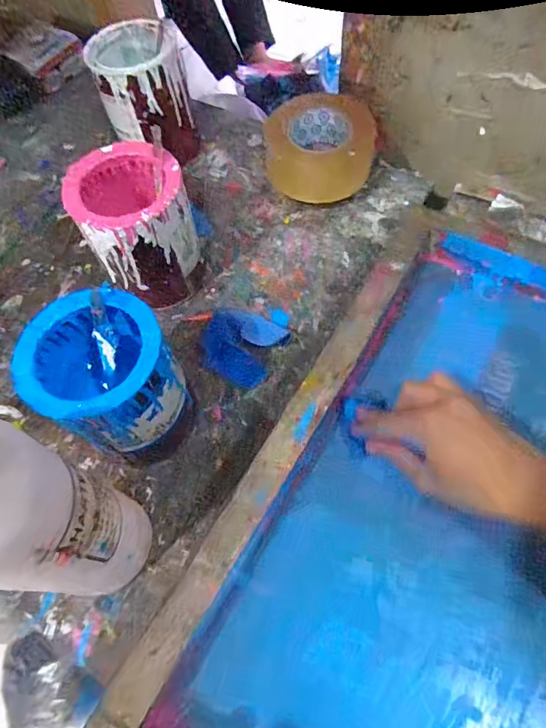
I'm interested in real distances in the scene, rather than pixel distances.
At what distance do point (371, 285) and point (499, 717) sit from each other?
356 mm

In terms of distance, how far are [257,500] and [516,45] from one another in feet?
1.803

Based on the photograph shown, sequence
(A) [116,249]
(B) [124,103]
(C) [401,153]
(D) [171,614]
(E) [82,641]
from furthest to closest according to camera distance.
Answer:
(C) [401,153], (B) [124,103], (A) [116,249], (E) [82,641], (D) [171,614]

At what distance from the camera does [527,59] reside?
49.7 cm

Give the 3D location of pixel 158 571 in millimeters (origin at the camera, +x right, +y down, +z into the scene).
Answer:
(-100, 181, 393)

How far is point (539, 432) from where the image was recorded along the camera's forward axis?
409mm

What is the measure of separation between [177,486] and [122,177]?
0.311 metres

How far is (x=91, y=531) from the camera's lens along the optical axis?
0.956ft

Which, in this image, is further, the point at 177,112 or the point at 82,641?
the point at 177,112

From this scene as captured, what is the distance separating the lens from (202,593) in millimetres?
318

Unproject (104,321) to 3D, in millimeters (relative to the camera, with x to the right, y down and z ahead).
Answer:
(-141, -36, 379)

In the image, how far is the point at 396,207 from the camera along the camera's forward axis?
57.2 cm

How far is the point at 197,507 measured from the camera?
1.381ft

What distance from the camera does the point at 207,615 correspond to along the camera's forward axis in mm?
315

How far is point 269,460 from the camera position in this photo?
36.5cm

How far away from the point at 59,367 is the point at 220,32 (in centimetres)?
152.3

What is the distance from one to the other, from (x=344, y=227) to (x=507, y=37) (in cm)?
25.8

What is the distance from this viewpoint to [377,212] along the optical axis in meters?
0.570

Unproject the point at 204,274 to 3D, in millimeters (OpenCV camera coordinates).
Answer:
(-82, -107, 539)

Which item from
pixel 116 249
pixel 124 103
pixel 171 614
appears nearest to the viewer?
pixel 171 614

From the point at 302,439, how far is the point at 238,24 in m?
1.590

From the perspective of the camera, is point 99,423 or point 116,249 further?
point 116,249

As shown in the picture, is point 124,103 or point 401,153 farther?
point 401,153
